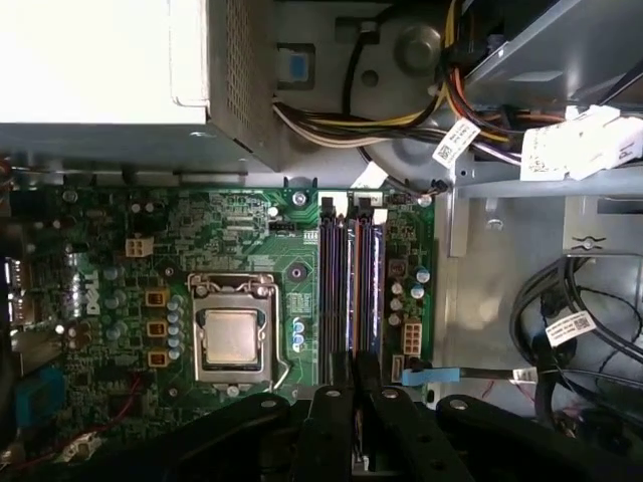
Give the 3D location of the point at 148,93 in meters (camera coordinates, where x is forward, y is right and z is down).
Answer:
(0.085, -0.037, -0.033)

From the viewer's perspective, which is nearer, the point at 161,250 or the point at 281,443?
the point at 281,443

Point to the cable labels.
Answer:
(455, 142)

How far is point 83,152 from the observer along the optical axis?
0.141m

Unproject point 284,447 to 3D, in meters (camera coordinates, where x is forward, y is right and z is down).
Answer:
(0.105, -0.010, 0.054)

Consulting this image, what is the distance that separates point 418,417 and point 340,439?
2.4 centimetres

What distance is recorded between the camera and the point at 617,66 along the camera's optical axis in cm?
15.6

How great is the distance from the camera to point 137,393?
9.49 inches

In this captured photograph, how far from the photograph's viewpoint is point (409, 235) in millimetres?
233

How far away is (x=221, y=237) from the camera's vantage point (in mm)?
231

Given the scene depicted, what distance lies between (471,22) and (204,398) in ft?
0.814

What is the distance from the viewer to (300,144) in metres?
0.235

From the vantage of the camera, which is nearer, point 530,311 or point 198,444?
point 198,444

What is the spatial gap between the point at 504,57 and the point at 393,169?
0.317 ft

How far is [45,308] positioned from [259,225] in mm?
139

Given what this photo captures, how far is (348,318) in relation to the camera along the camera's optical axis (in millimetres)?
221

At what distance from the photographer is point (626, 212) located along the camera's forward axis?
190 millimetres

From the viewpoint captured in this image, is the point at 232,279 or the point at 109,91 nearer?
the point at 109,91
